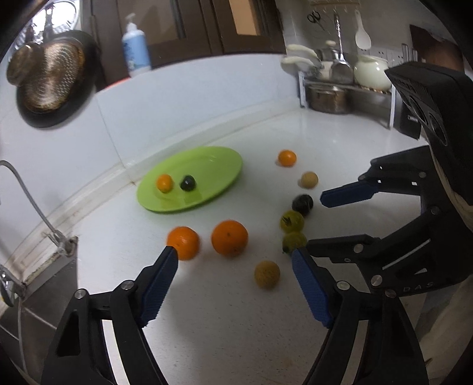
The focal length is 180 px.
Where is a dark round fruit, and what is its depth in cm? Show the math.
Position in the image: (303, 203)
Edge pixels: (294, 198), (311, 209)
Size in pixels = sqrt((311 - 294)^2 + (209 - 198)^2) = 20 px
Physical size ≈ 2.6 cm
Depth = focal length * physical size / size in pixels = 180 * 2.6 / 20 = 23.4 cm
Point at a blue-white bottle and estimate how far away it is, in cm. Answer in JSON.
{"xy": [143, 66], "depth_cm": 30.5}
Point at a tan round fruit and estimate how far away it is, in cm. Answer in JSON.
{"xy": [266, 270], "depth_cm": 16.1}
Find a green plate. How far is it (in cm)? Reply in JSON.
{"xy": [214, 167], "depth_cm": 36.2}
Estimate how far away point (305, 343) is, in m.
0.114
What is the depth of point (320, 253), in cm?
12.1
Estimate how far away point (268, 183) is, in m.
0.299
